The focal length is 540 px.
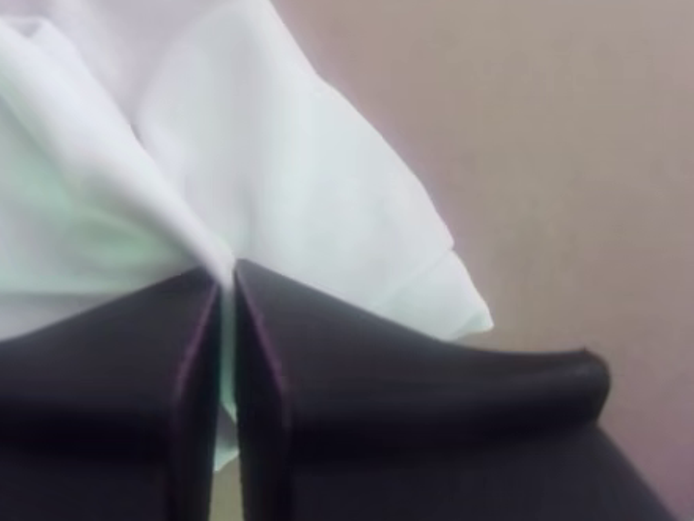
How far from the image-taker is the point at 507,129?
0.558ft

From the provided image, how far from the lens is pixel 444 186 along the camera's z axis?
17.2 cm

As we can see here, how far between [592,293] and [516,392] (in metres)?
0.147

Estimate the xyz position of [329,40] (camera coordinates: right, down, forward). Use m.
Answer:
(-0.004, -0.072, 0.168)

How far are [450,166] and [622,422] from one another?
11.8cm

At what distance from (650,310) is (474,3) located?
125 mm

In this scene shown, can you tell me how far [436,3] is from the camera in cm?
16.6

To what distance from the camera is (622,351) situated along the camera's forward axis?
6.91 inches

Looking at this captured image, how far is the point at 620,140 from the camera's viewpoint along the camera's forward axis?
16.9 centimetres

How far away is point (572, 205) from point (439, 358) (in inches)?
5.29

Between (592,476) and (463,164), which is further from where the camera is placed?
(463,164)

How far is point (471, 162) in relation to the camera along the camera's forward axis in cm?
17.1

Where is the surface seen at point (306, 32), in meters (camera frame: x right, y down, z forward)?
(-0.012, -0.075, 0.168)

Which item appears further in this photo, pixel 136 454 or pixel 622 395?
pixel 622 395

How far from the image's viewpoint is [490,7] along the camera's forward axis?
16.6 cm

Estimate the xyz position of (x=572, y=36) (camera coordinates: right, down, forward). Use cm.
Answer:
(8.2, -7.1, 16.6)

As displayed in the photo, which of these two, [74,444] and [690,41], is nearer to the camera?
[74,444]

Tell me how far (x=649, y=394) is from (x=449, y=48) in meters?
0.147

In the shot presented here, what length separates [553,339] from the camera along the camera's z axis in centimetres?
17.6

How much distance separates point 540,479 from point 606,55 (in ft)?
0.554

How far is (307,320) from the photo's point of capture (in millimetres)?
72
